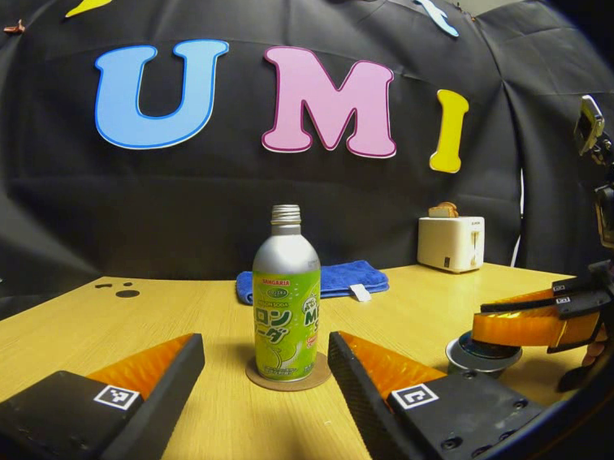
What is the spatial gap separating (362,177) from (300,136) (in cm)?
18.4

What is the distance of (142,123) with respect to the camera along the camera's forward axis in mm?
384

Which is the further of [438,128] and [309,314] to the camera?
[438,128]

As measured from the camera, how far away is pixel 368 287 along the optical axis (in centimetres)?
51.2

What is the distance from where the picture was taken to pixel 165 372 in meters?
0.085

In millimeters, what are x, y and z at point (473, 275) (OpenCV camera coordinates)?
(433, 135, 563)

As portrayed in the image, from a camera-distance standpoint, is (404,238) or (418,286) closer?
(418,286)

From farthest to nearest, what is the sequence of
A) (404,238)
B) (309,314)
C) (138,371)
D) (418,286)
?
(404,238)
(418,286)
(309,314)
(138,371)

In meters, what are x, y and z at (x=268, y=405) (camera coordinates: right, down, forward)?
(-0.024, 0.171, 0.173)

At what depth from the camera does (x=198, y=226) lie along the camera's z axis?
0.502 meters

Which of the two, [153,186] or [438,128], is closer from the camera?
[153,186]

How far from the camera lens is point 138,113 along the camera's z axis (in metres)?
0.374

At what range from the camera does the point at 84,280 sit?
1.424 feet

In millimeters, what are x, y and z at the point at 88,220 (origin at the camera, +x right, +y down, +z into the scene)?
(-456, -17, 406)

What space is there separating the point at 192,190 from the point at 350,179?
0.348 meters

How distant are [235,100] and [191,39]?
0.674 ft

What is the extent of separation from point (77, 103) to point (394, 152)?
2.439 ft

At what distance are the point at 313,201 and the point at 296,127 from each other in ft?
0.607

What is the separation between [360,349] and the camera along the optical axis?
0.122 meters

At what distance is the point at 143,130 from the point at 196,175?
153mm

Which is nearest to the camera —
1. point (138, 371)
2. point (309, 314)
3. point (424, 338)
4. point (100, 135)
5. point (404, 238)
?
point (138, 371)

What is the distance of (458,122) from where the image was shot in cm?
64.7

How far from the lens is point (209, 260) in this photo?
536mm
